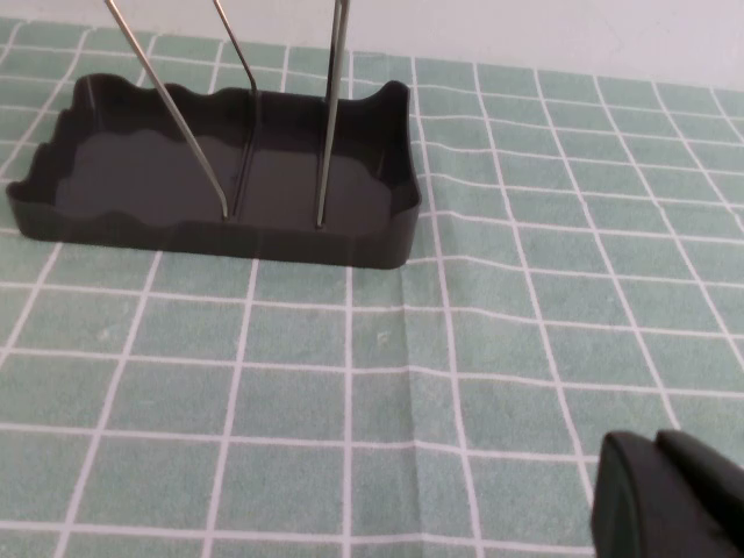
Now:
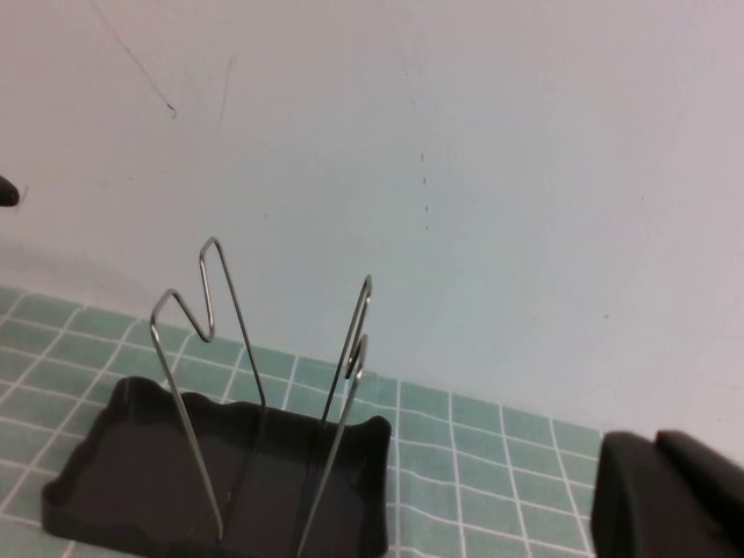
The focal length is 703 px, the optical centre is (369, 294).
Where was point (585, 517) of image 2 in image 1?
[643, 165]
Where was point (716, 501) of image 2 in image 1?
on the gripper
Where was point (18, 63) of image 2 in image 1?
out of view
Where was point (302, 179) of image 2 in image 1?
out of view
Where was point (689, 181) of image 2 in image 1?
out of view
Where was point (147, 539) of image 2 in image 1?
[143, 231]
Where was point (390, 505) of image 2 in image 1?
[419, 176]
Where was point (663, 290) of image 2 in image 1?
out of view
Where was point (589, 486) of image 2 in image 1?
[645, 136]
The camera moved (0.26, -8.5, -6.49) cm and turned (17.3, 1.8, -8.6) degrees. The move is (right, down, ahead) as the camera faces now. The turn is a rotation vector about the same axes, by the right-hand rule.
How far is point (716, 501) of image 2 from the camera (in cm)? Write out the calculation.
Match in image 1: it moves with the camera, so can't triangulate
Estimated depth ≈ 9.2 cm
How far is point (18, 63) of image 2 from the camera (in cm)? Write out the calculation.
Match in image 1: out of view, so can't triangulate
Estimated depth ≈ 53.3 cm
